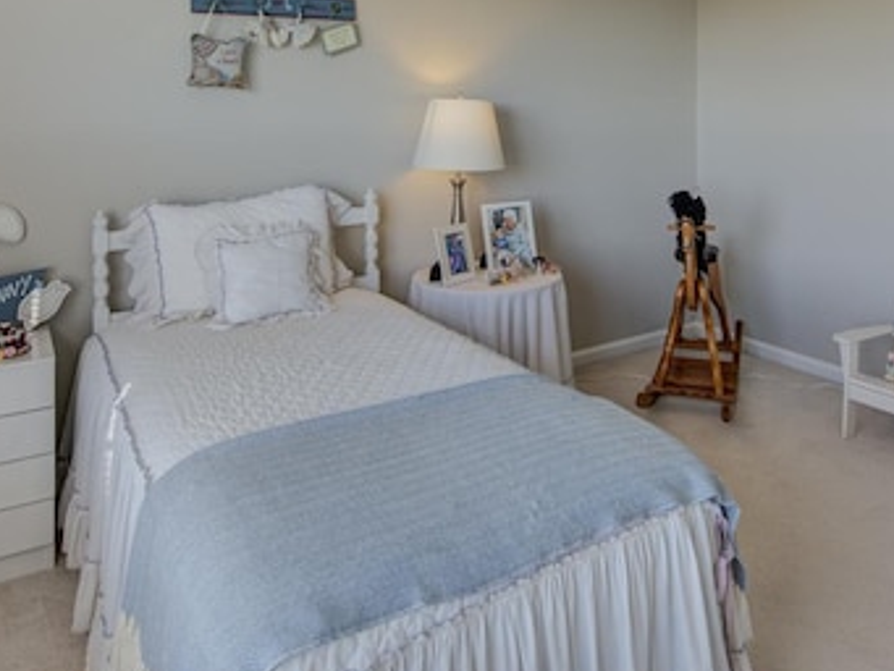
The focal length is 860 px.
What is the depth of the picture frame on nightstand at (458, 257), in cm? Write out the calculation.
Edge pixels: (456, 223), (456, 283)
True size: about 26.3 cm
Apparent size = 283 - 223 = 60 px
Distance = focal length * true size / apparent size = 860 * 26.3 / 60 = 377.0 cm
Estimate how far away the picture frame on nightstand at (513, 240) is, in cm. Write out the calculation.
Edge pixels: (511, 200), (510, 270)
True size: about 32.0 cm
Apparent size = sqrt((511 - 510)^2 + (270 - 200)^2) = 70 px
Distance = focal length * true size / apparent size = 860 * 32.0 / 70 = 393.1 cm
